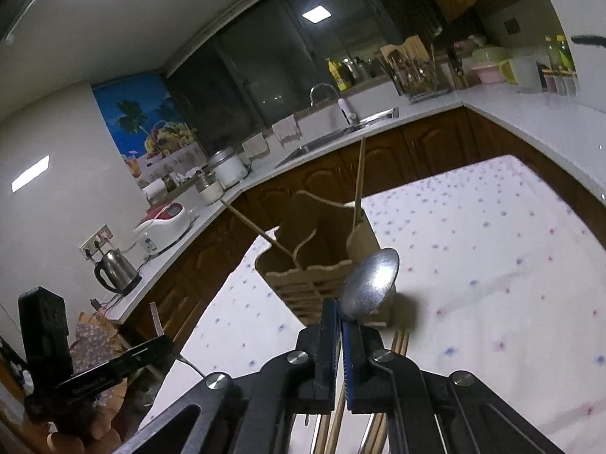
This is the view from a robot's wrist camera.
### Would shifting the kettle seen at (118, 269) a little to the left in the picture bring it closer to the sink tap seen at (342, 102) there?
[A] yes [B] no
[B]

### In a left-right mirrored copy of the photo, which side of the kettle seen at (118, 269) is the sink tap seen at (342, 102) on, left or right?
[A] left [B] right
[A]

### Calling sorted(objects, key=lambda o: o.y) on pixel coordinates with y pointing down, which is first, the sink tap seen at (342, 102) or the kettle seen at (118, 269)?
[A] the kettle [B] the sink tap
[B]

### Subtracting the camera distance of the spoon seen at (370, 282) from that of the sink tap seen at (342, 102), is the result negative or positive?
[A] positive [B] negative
[A]

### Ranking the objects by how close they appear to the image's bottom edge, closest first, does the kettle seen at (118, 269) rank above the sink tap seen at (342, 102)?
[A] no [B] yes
[B]

